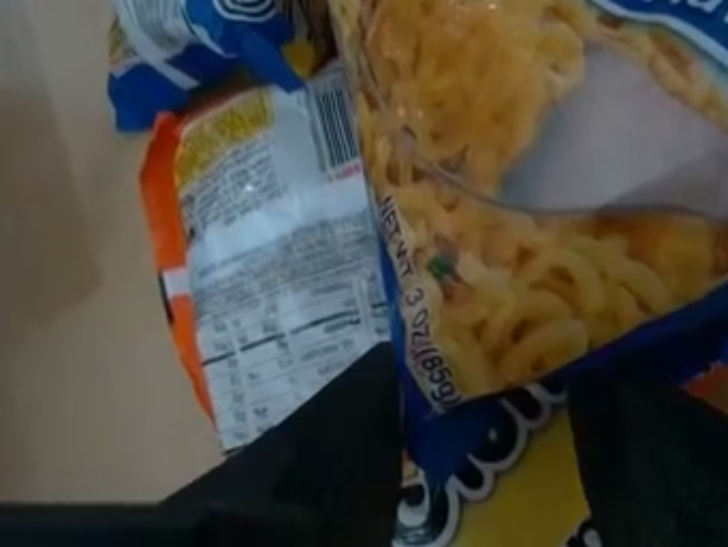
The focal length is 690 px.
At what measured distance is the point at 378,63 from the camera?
104 millimetres

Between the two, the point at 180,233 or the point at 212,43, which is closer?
the point at 212,43

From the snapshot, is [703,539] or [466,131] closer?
[703,539]

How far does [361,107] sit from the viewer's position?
10.9cm

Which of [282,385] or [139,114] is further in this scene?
[139,114]

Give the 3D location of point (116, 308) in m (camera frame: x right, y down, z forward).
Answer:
(-0.076, 0.011, 0.224)

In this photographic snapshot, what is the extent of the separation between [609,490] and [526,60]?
0.057m

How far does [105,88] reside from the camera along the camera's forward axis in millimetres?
243

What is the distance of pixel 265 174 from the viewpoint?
0.541ft

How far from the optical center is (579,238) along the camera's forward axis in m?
0.082

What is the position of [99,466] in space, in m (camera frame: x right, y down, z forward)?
(-0.079, 0.058, 0.217)

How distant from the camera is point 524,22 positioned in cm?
9.1

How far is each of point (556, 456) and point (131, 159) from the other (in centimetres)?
17.8

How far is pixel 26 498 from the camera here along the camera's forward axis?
0.227 metres

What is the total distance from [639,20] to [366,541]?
0.232ft

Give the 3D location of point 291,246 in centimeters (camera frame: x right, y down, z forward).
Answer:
(-1.6, -0.6, 15.9)

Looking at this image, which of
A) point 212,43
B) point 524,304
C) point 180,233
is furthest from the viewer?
point 180,233

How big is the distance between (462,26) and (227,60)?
10.1 centimetres

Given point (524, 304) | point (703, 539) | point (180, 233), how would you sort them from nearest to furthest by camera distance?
point (703, 539)
point (524, 304)
point (180, 233)

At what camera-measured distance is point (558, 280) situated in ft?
0.272

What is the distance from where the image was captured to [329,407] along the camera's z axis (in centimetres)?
8.1

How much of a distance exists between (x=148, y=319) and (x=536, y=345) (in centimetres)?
16.0

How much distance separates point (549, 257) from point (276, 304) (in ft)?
0.288
